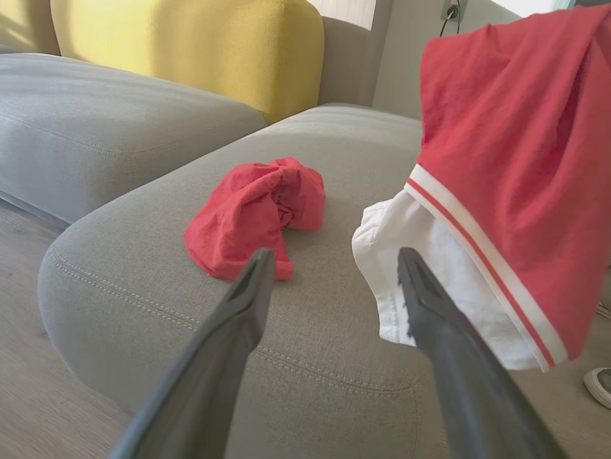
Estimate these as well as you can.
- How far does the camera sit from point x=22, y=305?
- ~75.0 cm
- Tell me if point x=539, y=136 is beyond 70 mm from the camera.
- yes
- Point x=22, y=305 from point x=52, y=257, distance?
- ~46.0 cm
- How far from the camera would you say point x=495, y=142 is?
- ~15.2 cm
